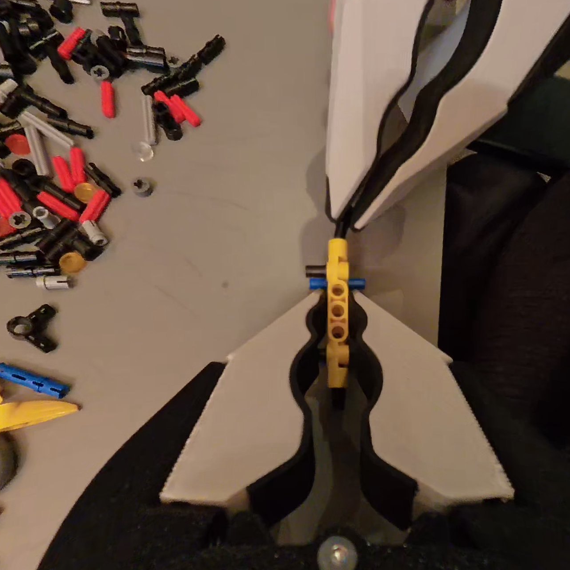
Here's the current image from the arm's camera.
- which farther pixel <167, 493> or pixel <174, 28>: Pixel <174, 28>.
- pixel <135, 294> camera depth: 156 mm.
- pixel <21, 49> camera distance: 188 mm.
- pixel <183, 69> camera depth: 189 mm.
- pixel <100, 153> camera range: 178 mm.
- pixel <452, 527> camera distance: 52 mm.
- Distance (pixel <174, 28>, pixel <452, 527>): 238 mm.
